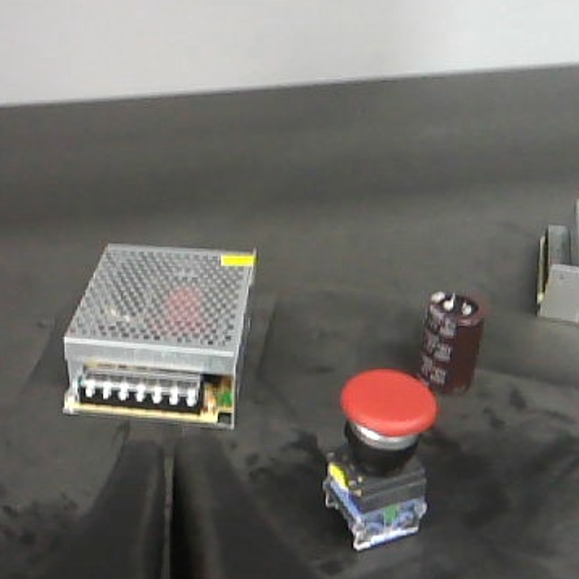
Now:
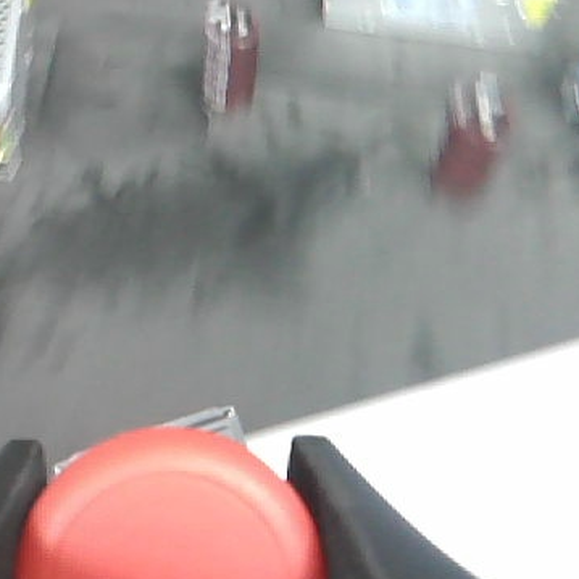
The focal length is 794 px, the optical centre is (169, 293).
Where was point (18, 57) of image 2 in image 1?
[245, 321]
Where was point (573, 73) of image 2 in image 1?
out of view
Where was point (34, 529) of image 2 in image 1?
moved
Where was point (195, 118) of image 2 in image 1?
hidden
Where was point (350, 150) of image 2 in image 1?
out of view
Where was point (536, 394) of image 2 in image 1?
out of view
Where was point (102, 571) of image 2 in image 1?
out of view
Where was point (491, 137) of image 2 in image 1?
out of view
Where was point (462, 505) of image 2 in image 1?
out of view
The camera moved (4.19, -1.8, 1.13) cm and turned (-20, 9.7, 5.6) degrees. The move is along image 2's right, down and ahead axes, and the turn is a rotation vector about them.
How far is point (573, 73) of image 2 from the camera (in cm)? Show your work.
Match in image 1: out of view, so can't triangulate
Depth ≈ 47.1 cm
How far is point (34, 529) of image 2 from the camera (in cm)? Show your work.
Match in image 1: it moved, so can't triangulate
Depth ≈ 9.4 cm
